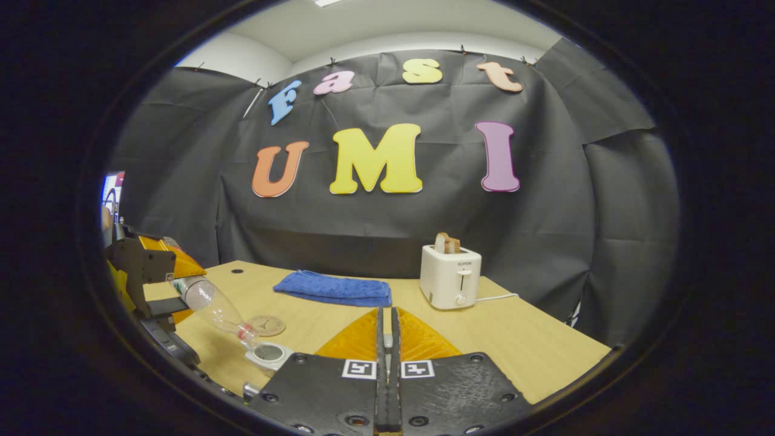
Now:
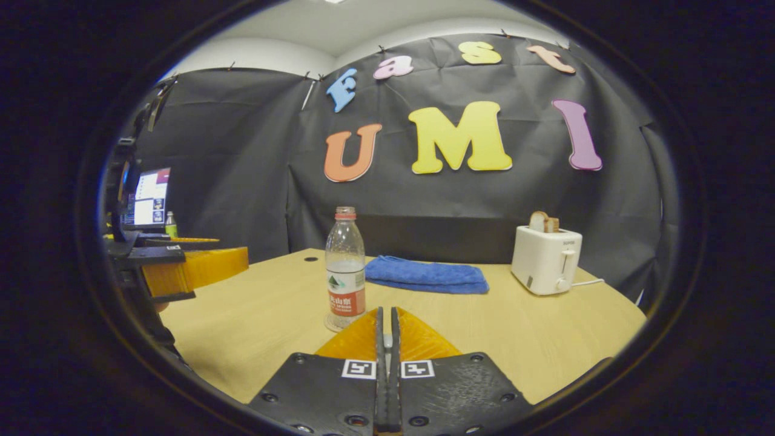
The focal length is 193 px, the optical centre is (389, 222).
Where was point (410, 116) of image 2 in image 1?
[335, 136]
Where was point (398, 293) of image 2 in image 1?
[309, 304]
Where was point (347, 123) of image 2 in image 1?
[279, 138]
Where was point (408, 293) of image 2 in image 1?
[318, 305]
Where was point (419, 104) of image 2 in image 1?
[346, 124]
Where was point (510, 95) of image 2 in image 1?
[436, 117]
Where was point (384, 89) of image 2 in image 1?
[319, 106]
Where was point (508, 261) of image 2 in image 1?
[418, 277]
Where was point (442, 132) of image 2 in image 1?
[361, 154]
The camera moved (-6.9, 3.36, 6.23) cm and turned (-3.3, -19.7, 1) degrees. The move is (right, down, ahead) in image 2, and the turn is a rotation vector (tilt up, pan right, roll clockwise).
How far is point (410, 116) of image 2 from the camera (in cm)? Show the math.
Match in image 1: (335, 136)
Lens distortion: too large to triangulate
Depth by eye: about 68.2 cm
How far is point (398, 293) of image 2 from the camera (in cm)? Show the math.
Match in image 1: (309, 304)
Lens distortion: too large to triangulate
Depth by eye: about 44.2 cm
